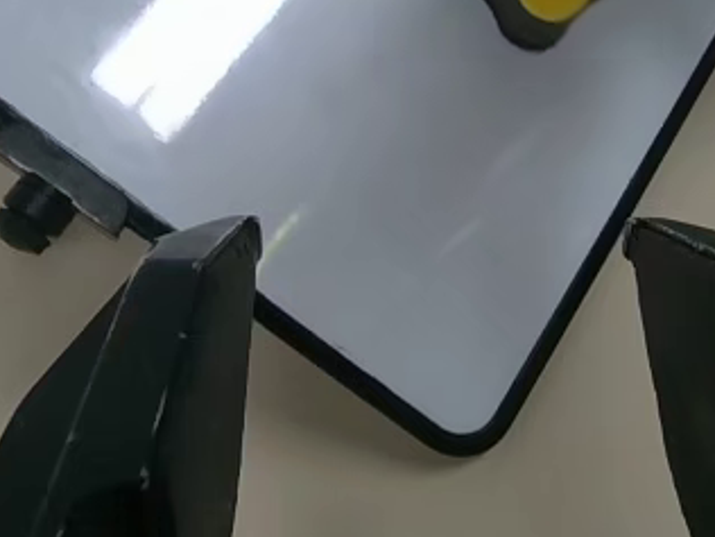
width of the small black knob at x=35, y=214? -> 1.2 centimetres.
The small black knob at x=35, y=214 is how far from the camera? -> 16.7 centimetres.
